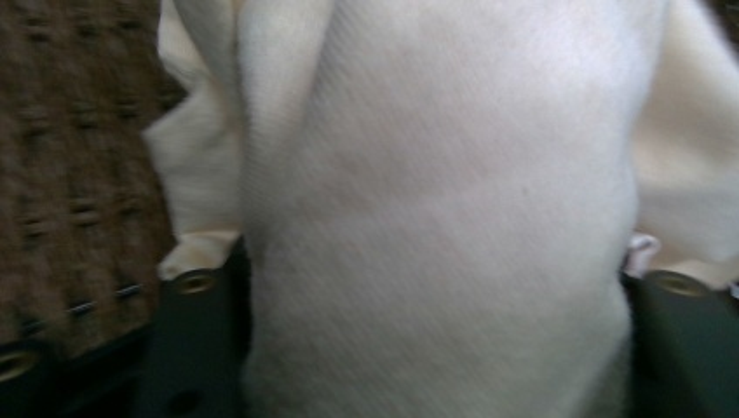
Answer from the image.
Question: Could you check which is nearer to the camera, pixel (169, 343) or pixel (178, 87)?
Answer: Pixel (169, 343)

Question: Estimate the camera's range to pixel (182, 176). Measure in millimetres.
Answer: Around 92 millimeters

Question: How far off is pixel (169, 343) from pixel (182, 176) (millimetres)?
Answer: Around 44 millimeters

